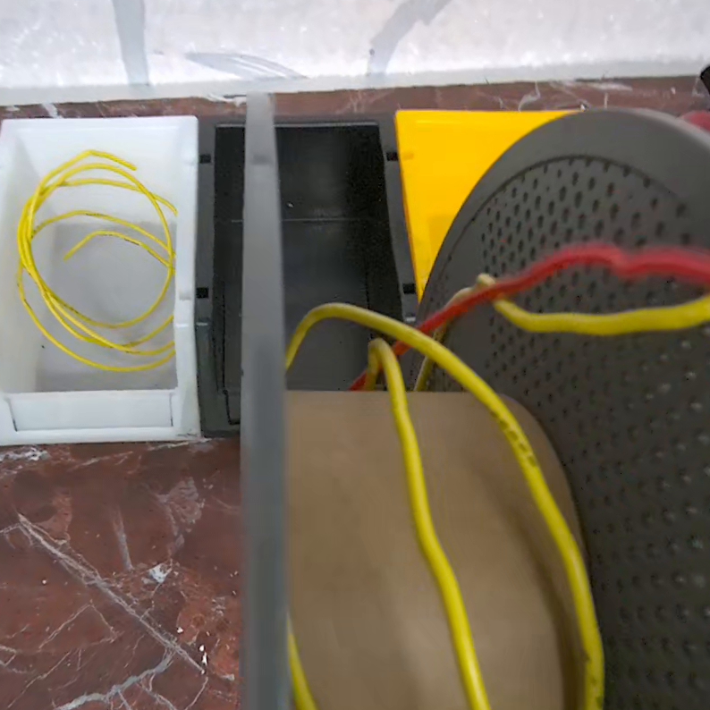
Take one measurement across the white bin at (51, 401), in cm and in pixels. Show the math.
True span ≈ 18.4 cm
Edges: (79, 119), (81, 440)
Span in the image = √((81 − 79)² + (440 − 119)²) = 321 px
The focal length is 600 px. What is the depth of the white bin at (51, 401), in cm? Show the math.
Distance = focal length × true span ÷ span in the image = 600 × 18.4 ÷ 321 = 34.4 cm
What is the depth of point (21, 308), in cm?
36.6
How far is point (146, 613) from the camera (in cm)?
34.2
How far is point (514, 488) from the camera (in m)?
0.109
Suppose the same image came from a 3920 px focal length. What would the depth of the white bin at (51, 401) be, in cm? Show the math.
Distance = focal length × true span ÷ span in the image = 3920 × 18.4 ÷ 321 = 224.7 cm
